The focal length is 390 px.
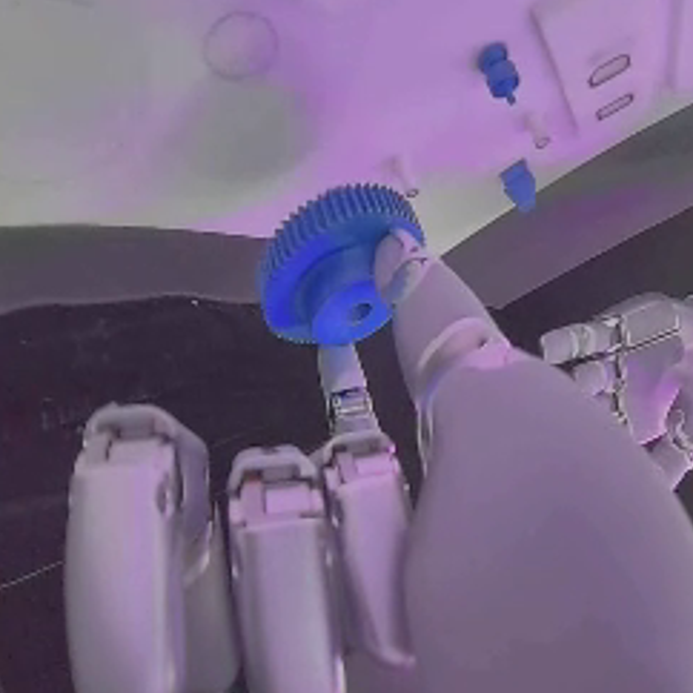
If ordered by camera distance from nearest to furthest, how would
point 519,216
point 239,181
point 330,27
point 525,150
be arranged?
1. point 330,27
2. point 239,181
3. point 525,150
4. point 519,216

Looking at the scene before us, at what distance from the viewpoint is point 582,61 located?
0.14m

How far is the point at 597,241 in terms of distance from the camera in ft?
1.59

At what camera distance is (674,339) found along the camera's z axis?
181 mm

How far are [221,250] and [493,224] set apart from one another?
23.1 cm

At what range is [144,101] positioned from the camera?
4.57 inches

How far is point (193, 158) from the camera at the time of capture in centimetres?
14.9

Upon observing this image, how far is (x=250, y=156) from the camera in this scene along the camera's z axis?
16.1cm

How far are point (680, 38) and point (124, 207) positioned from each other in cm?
26.7

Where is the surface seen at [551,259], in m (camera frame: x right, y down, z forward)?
(0.286, -0.107, 0.493)

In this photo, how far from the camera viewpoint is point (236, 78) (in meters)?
0.12

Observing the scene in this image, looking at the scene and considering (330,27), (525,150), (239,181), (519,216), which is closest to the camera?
(330,27)

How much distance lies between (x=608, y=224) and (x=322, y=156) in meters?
0.43

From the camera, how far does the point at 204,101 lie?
127 mm

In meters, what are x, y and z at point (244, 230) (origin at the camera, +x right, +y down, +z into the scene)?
(-0.056, -0.050, 0.208)

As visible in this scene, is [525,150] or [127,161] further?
[525,150]

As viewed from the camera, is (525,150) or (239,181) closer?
(239,181)

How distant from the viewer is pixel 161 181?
0.499 feet

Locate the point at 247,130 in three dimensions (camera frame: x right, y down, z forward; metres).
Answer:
(-0.041, -0.068, 0.147)

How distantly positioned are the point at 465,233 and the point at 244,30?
252mm

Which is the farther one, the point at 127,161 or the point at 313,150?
the point at 313,150

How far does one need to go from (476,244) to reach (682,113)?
0.21m

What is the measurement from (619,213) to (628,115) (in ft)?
0.84
